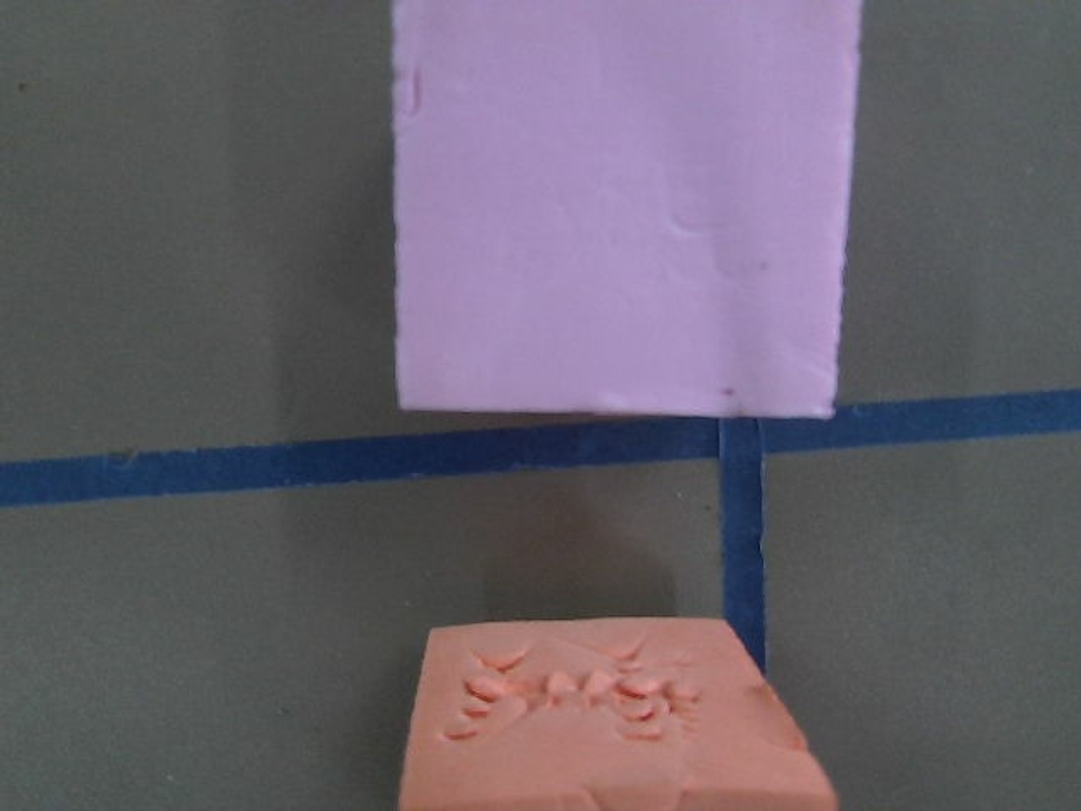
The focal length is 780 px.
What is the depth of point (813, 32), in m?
0.105
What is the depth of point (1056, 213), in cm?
16.9
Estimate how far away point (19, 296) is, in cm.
16.3
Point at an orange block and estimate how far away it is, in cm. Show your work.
Pixel: (607, 720)
Opposite edges: (412, 713), (789, 713)
Apparent size = 789 - 412 = 377 px
True size ≈ 6.0 cm
Depth = focal length * true size / apparent size = 780 * 6.0 / 377 = 12.4 cm
